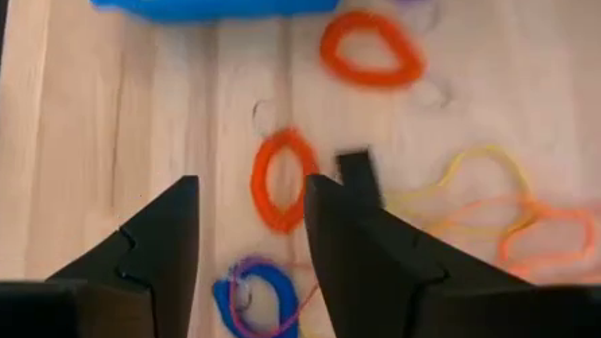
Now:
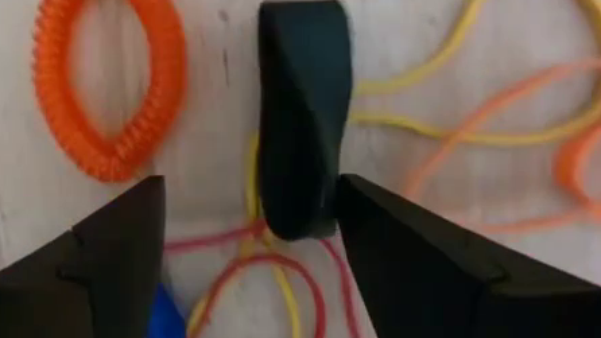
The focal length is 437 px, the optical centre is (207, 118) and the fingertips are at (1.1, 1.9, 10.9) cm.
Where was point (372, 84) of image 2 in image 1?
[400, 192]
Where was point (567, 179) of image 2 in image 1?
[502, 250]
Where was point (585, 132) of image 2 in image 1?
[513, 229]
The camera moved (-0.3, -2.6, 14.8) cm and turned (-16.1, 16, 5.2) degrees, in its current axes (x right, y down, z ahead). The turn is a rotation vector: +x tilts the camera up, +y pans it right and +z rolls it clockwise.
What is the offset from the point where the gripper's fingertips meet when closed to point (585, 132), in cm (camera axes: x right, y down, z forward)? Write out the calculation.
In image 1: (513, 229)
Lens distortion: small
With the camera's turn undone = (513, 229) rotated by (16.1, -16, -5.2) degrees = (355, 78)
Shift in x = 355 - 585 = -230 px
Pixels from centre = 355 - 207 = 148 px
Depth = (focal length * move right - pixels from centre * move ahead) / shift = (437 * (-0.3) - 148 * 14.8) / (-230) = (-131.1 - 2190.4) / (-230) = -2321.5 / (-230) = 10.1 cm
Right of the camera = (x - centre x) * depth / focal length = (585 - 207) * 10.1 / 437 = 8.7 cm
Down from the camera = (y - centre y) * depth / focal length = (132 - 118) * 10.1 / 437 = 0.3 cm
From the fingertips = (right, down, depth) - fingertips = (8.7, 0.3, 10.1) - (1.1, 1.9, 10.9) = (7.6, -1.6, -0.8) cm
If I closed now, would that point be between the fingertips? no
